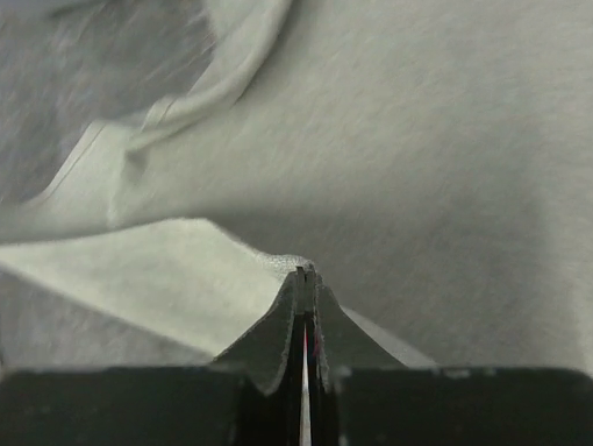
> Can you estimate how far pixel (208,283) is from pixel (326,51)?
A: 40.0 centimetres
B: 19.4 centimetres
C: 9.4 centimetres
D: 4.6 centimetres
B
> Can you estimate how far pixel (23,334) is from pixel (179,139)?
A: 19.3 centimetres
B: 28.7 centimetres
C: 13.0 centimetres
B
> Can you estimate how far pixel (113,234) is from pixel (291,181)?
A: 17.8 centimetres
B: 9.2 centimetres
C: 34.6 centimetres
A
> How far away from the viewer does pixel (23,334) sit?
A: 34.2 centimetres
B: 70.6 centimetres
C: 49.2 centimetres
D: 23.8 centimetres
C
> Give the depth of pixel (326,51) relative to the camera.
A: 32.6 centimetres
B: 18.2 centimetres
A
> I'd like the distance from the camera to pixel (179,139).
A: 39.2 centimetres
B: 19.0 centimetres
A
> Depth reading at pixel (208,283)?
A: 51.3 centimetres
B: 35.4 centimetres
B
> farther from camera: pixel (291,181) or pixel (562,117)?
A: pixel (291,181)
B: pixel (562,117)
A
